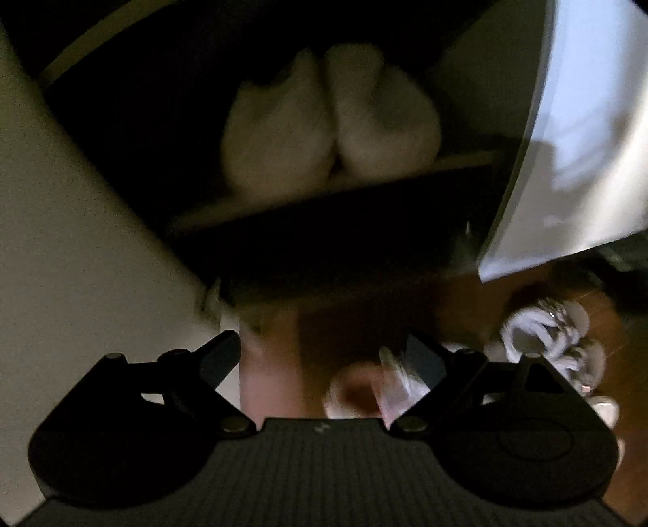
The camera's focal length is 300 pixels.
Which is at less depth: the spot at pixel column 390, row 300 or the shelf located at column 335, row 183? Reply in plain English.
For the spot at pixel column 390, row 300 versus the shelf located at column 335, row 183, closer to the camera is the shelf located at column 335, row 183.

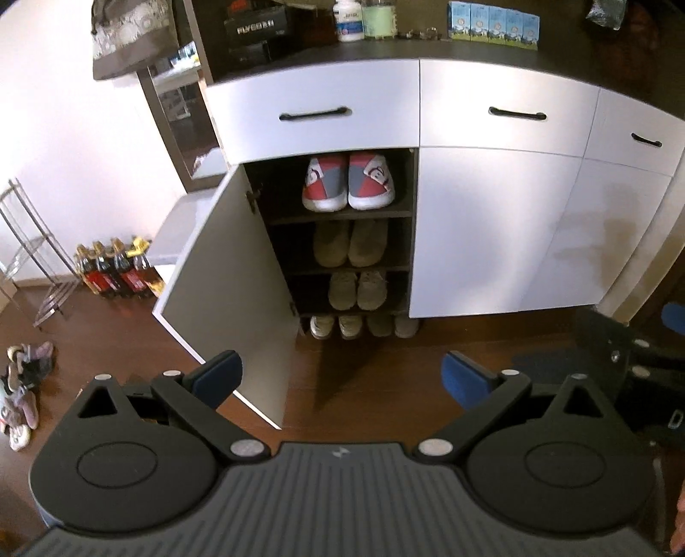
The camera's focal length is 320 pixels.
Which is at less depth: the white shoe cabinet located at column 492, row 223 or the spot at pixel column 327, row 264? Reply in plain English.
For the white shoe cabinet located at column 492, row 223 versus the spot at pixel column 327, row 264, closer to the camera is the white shoe cabinet located at column 492, row 223.

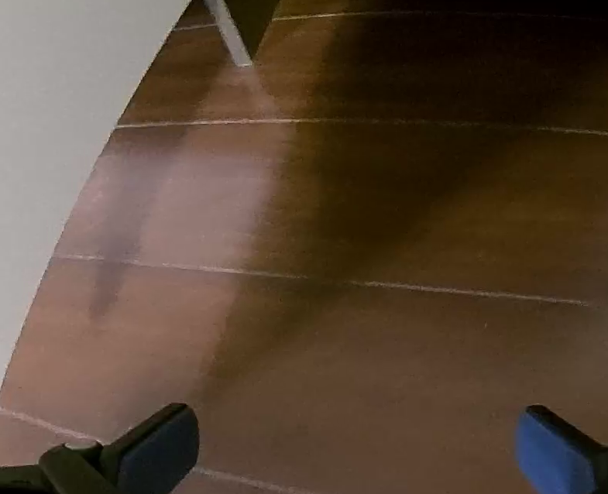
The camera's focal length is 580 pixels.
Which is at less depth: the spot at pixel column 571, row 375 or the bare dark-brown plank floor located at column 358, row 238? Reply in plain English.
For the spot at pixel column 571, row 375 versus the bare dark-brown plank floor located at column 358, row 238, closer to the camera is the spot at pixel column 571, row 375.

